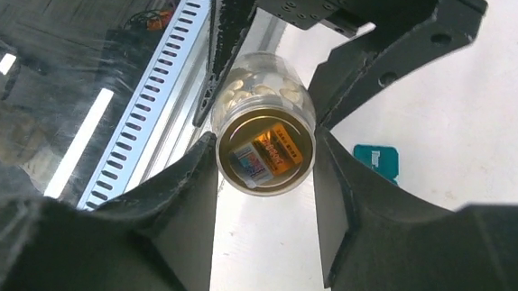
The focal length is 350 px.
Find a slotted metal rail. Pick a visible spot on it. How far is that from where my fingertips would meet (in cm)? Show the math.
Where the fingertips would meet: at (267, 136), depth ≈ 14.9 cm
Slotted metal rail: at (162, 66), depth ≈ 38.2 cm
Ahead = object depth - fingertip depth = 38.2 - 14.9 = 23.3 cm
Right of the fingertips ≈ -11.6 cm
Down from the fingertips ≈ -4.9 cm
Straight-line distance = √(ahead² + right² + down²) = √(23.3² + (-11.6)² + (-4.9)²) = 26.5 cm
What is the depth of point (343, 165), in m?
0.101
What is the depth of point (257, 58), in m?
0.185
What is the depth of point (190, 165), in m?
0.101
